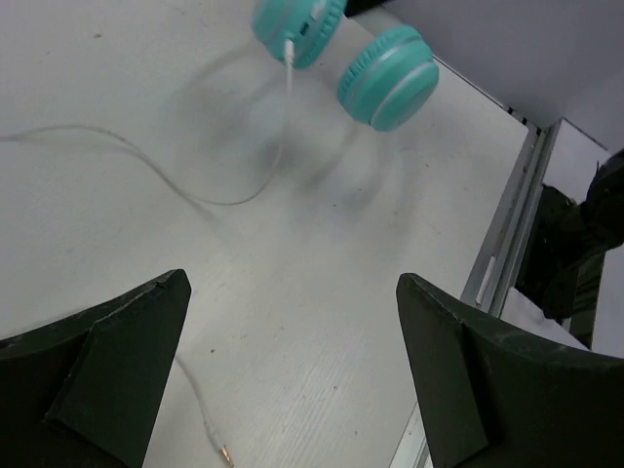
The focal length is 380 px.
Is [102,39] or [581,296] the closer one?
[102,39]

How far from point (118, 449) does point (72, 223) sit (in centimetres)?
26.4

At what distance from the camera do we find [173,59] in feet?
1.411

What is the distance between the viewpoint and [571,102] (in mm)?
628

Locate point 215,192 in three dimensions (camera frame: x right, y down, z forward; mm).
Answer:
(-85, -43, 369)

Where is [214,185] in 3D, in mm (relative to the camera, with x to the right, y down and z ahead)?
(-88, -50, 371)

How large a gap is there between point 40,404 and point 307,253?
1.003 feet

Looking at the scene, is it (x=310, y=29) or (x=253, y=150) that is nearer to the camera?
(x=310, y=29)

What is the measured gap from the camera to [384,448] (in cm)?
30.6

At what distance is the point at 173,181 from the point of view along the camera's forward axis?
1.176 ft

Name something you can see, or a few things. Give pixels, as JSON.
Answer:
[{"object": "thin whitish cord", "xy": [146, 161]}]

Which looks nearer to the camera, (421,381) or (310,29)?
(421,381)

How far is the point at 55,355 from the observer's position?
73 mm

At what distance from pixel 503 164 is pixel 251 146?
0.367 meters

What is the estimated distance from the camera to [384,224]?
0.418 m

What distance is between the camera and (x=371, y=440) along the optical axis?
306 mm

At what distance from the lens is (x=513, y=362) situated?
0.218 feet

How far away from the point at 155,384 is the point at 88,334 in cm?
4.3
